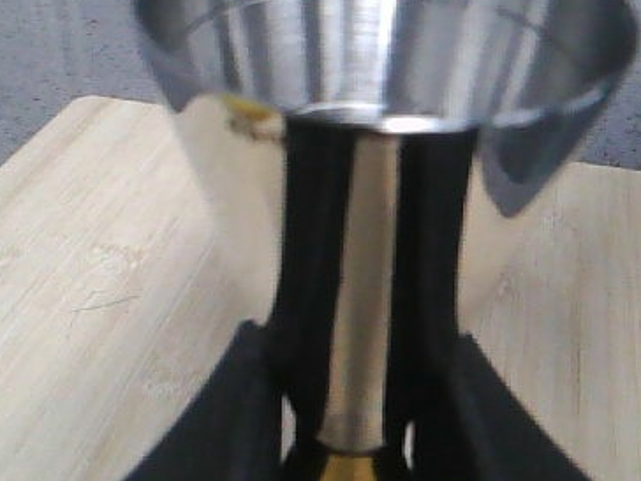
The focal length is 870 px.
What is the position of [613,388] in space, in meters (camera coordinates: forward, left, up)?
(0.254, -0.084, -0.042)

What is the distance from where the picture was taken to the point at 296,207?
0.238 feet

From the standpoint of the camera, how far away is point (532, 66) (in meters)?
0.096

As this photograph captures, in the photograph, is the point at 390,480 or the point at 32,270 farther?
the point at 32,270

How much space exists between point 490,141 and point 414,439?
43mm

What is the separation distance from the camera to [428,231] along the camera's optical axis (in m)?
0.074

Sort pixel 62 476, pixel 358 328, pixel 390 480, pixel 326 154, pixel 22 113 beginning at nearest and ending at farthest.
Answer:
pixel 326 154 < pixel 358 328 < pixel 390 480 < pixel 62 476 < pixel 22 113

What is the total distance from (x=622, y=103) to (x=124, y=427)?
30.0 centimetres

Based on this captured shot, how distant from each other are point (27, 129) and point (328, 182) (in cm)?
36.1

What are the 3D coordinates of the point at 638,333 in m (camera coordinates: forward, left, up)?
(0.271, -0.098, -0.029)

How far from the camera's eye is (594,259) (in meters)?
0.300

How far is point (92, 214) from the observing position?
0.318 metres

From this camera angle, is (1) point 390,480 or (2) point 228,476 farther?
(1) point 390,480

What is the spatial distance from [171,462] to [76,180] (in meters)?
0.268

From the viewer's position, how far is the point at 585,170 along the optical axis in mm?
345

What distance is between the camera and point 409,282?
0.080m

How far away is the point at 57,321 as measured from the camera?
274 mm
